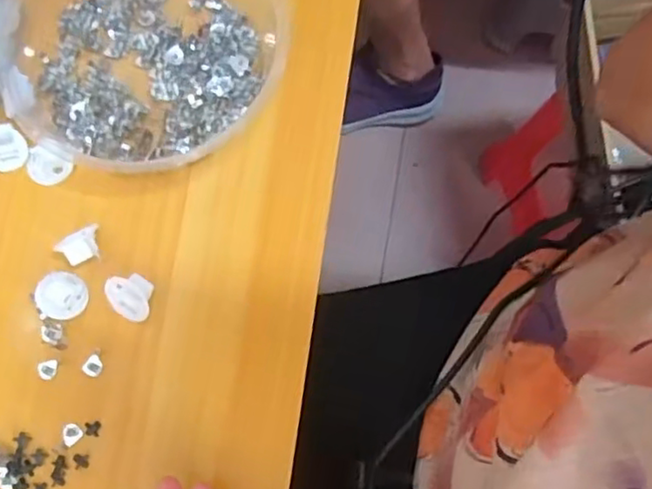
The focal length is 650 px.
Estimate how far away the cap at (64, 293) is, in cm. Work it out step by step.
Endpoints: (32, 296), (88, 296)
Real size ≈ 3.7 cm
Apparent size = 88 − 32 = 56 px
Distance from the camera = focal length × real size / apparent size = 650 × 3.7 / 56 = 42.9 cm
